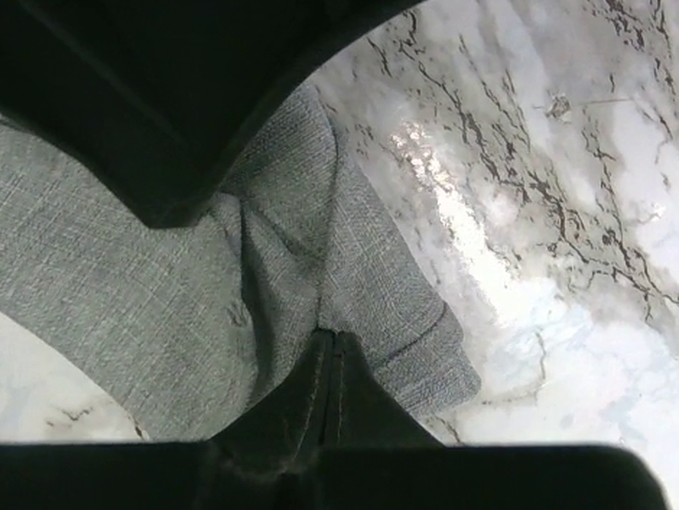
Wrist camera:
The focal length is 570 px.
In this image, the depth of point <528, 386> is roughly 7.0 in.
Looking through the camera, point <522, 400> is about 7.0 in away.
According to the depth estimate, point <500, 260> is 6.5 in from the camera.
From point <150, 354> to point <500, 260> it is 3.9 in.
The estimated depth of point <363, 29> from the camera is 2.9 in.
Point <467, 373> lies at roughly 6.6 in from the camera.
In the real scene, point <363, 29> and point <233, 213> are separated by 3.2 in, point to point.
